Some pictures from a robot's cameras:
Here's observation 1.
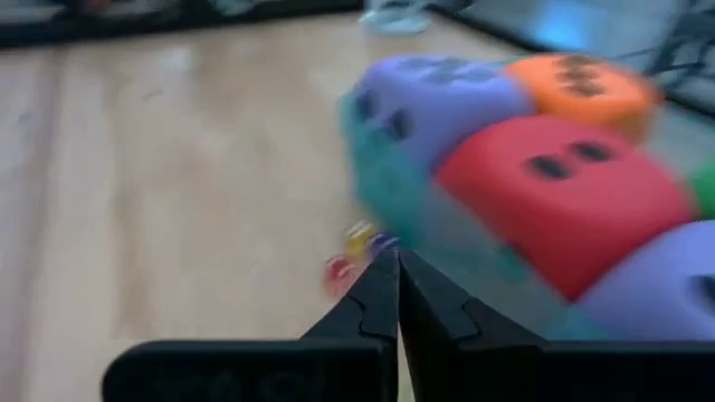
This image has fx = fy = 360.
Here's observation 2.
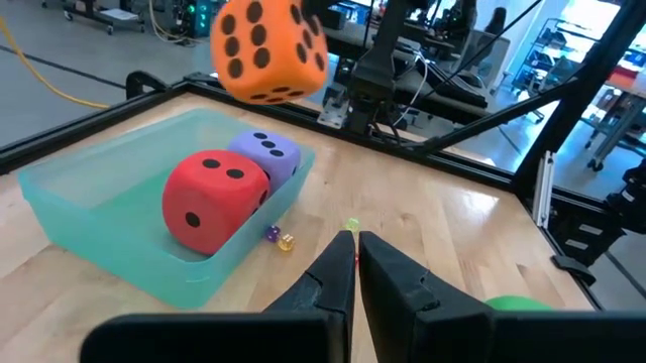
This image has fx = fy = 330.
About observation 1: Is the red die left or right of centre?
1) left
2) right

2

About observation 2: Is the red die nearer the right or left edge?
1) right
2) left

2

